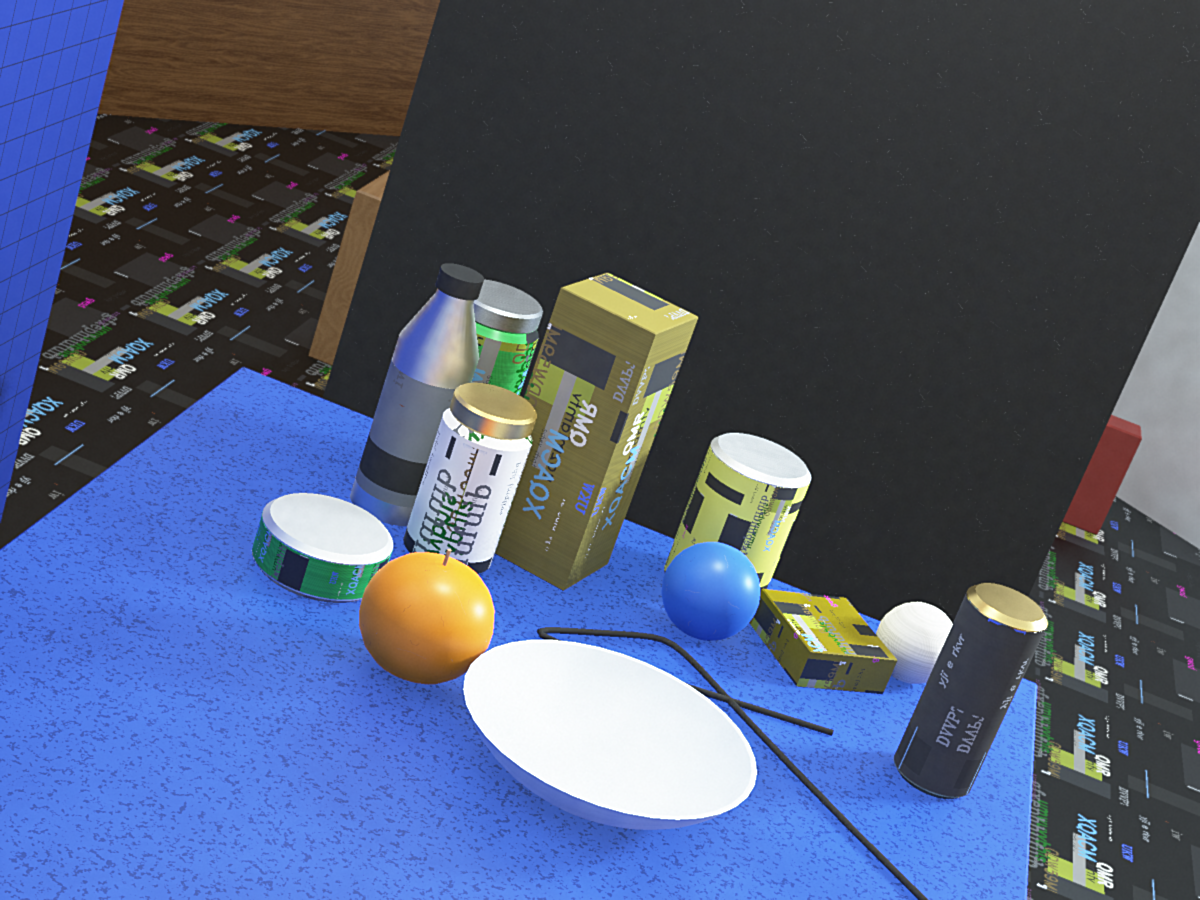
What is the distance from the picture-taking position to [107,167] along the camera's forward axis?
476.0 cm

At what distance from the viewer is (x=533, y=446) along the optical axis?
1399mm

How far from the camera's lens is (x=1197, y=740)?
3.85 meters

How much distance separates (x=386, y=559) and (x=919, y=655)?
1.241ft

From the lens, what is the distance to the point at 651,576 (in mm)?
1479

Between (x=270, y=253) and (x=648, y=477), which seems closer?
(x=648, y=477)

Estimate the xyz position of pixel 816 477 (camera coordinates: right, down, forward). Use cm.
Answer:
(19.2, 2.4, 184.6)

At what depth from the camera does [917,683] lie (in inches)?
56.84

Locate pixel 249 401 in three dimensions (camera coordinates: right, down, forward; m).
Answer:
(-0.258, -0.036, 1.528)

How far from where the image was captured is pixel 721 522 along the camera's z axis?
143.4cm

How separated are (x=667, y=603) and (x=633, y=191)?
0.52 meters

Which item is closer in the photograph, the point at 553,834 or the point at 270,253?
the point at 553,834

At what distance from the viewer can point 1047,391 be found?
177.6 cm

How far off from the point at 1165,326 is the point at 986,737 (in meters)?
3.72

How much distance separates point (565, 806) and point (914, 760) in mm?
286

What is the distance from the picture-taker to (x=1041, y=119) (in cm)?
170.5

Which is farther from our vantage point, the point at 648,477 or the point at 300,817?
the point at 648,477
